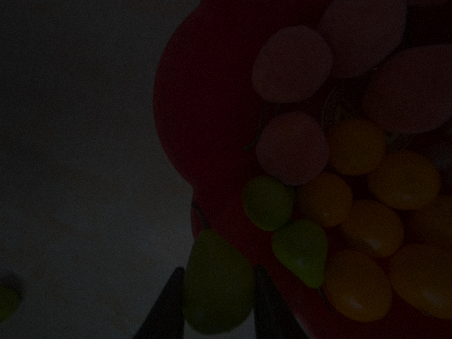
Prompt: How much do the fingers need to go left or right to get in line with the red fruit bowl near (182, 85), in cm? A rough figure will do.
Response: left: 2 cm

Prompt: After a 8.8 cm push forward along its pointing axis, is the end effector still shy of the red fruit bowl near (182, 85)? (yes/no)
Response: no

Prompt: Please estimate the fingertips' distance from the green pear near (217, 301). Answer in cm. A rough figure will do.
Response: 2 cm

